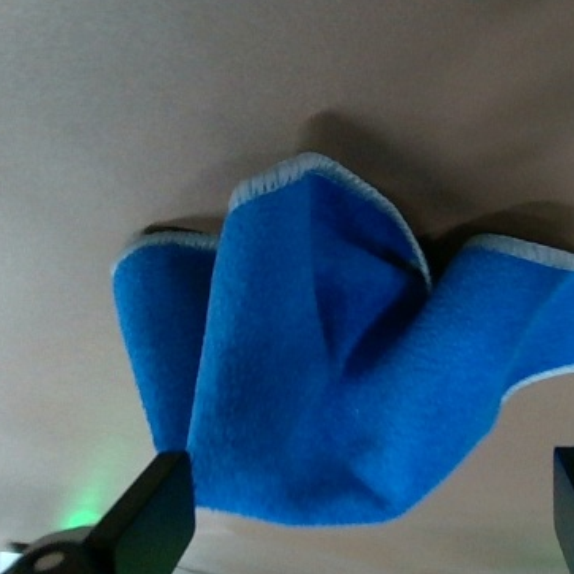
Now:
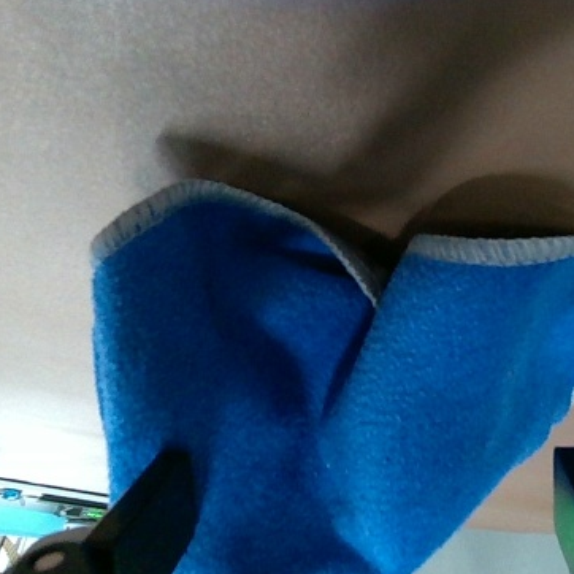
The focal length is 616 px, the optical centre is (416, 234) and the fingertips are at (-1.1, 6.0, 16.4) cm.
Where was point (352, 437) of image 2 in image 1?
[401, 381]
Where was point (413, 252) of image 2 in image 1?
[478, 245]
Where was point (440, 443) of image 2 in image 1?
[469, 393]
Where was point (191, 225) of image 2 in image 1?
[307, 191]
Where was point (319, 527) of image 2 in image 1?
[337, 463]
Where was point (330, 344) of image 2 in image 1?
[367, 314]
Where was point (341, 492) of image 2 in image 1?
[368, 432]
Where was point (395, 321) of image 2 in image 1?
[461, 292]
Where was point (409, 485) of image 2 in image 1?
[439, 425]
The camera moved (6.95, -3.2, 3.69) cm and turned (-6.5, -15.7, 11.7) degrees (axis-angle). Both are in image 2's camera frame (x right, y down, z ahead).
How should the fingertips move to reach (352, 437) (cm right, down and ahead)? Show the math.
Match in image 1: (401, 381)
Lens distortion: small
With the camera's turn undone = (401, 381) rotated by (6.5, 15.7, -11.7) degrees = (595, 295)
Disparity in x = 595 - 352 = 243 px
Pixels from centre = 595 - 416 = 179 px
Depth = (focal length · move right - pixels from centre · move ahead) / disparity = (616 · 6.95 - 179 · 3.69) / 243 = (4281.2 - 660.51) / 243 = 3620.69 / 243 = 14.9 cm
Right of the camera = (x - centre x) · depth / focal length = (352 - 416) · 14.9 / 616 = -1.5 cm
Down from the camera = (y - centre y) · depth / focal length = (437 - 234) · 14.9 / 616 = 4.9 cm
Offset = (right, down, depth) - fingertips = (-1.5, 4.9, 14.9) - (-1.1, 6.0, 16.4) = (-0.4, -1.1, -1.5) cm
Between the fingers? maybe
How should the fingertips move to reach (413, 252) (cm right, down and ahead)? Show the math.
Match in image 1: (478, 245)
Lens distortion: small
With the camera's turn undone = (478, 245) rotated by (6.5, 15.7, -11.7) degrees = (651, 141)
Disparity in x = 651 - 413 = 238 px
Pixels from centre = 651 - 416 = 235 px
Depth = (focal length · move right - pixels from centre · move ahead) / disparity = (616 · 6.95 - 235 · 3.69) / 238 = (4281.2 - 867.15) / 238 = 3414.05 / 238 = 14.3 cm
Right of the camera = (x - centre x) · depth / focal length = (413 - 416) · 14.3 / 616 = -0.1 cm
Down from the camera = (y - centre y) · depth / focal length = (252 - 234) · 14.3 / 616 = 0.4 cm
Offset = (right, down, depth) - fingertips = (-0.1, 0.4, 14.3) - (-1.1, 6.0, 16.4) = (1.0, -5.6, -2.1) cm
Between the fingers? no
